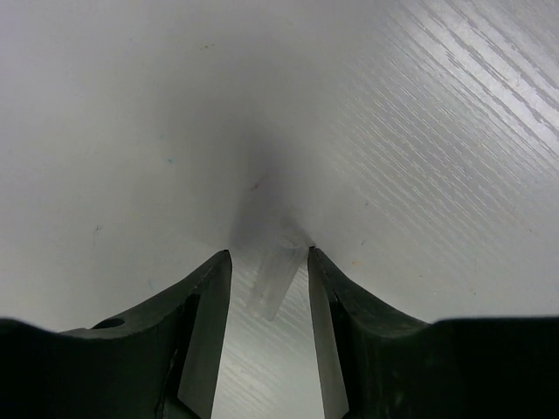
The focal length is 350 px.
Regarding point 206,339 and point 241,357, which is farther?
point 241,357

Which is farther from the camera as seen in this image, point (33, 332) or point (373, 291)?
point (373, 291)

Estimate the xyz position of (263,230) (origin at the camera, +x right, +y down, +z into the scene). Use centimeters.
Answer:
(-0.8, 0.8, 15.0)

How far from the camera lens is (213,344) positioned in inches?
4.26

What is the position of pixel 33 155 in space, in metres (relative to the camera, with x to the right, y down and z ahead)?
(-0.112, -0.026, 0.155)

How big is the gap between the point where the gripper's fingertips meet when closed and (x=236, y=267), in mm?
20

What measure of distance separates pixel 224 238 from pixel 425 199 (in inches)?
3.37

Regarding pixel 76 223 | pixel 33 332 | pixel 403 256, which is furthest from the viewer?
pixel 76 223

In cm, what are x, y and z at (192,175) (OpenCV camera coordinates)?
(-3.7, -1.6, 14.6)

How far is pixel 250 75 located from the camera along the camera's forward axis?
12.7 centimetres

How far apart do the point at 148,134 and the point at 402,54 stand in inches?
4.02

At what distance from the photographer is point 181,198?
0.151m

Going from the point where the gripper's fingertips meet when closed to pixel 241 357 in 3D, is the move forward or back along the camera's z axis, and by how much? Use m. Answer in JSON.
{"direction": "forward", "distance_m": 0.030}

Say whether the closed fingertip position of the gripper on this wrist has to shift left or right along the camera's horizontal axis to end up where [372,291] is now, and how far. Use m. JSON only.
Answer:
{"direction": "right", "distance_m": 0.046}

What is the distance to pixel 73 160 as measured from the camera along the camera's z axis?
0.153 meters

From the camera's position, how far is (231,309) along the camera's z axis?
169 mm

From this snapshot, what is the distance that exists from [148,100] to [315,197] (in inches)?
3.04

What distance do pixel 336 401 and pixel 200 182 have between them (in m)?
0.101

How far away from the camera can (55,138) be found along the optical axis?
150 millimetres

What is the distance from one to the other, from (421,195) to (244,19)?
0.092 metres

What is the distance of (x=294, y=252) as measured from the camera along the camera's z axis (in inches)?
5.96

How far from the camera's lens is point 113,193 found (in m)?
0.155

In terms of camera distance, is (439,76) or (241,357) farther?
(241,357)

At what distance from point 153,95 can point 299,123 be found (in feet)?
0.194

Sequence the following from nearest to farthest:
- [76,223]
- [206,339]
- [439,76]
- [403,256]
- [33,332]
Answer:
[33,332] → [206,339] → [439,76] → [403,256] → [76,223]

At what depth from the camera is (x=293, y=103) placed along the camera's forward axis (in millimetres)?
129

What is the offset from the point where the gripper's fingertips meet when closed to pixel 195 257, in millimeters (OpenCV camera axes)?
(-35, 2, 12)
